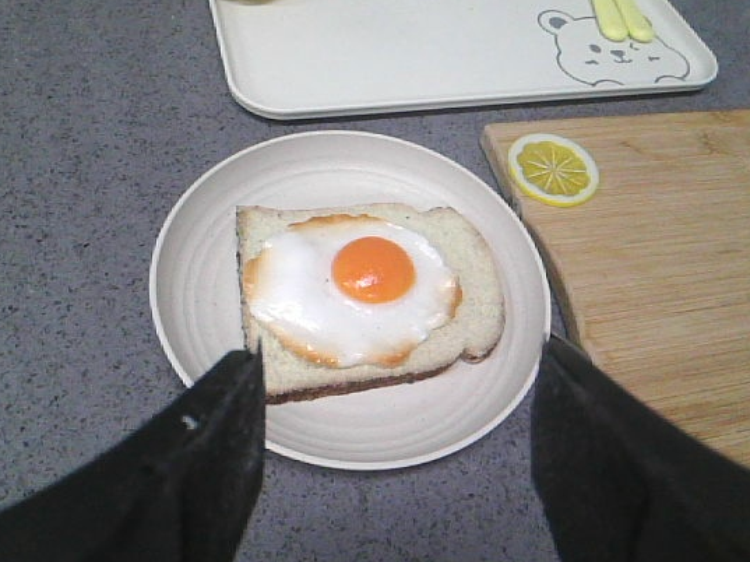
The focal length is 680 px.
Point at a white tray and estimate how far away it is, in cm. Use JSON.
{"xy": [400, 17], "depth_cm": 52.3}
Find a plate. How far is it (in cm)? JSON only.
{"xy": [402, 425], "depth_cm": 32.0}
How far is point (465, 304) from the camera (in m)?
0.352
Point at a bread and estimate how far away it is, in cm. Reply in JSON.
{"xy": [293, 379], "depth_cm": 31.1}
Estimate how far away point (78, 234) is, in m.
0.358
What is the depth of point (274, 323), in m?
0.319
